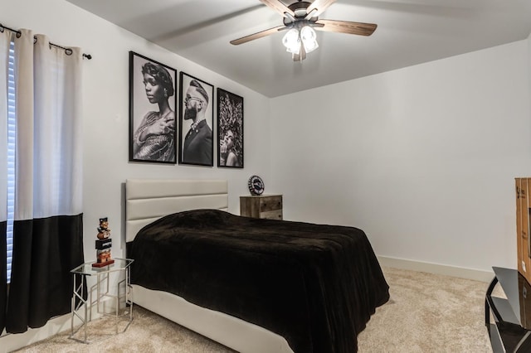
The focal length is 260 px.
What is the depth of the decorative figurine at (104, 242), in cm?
206.1
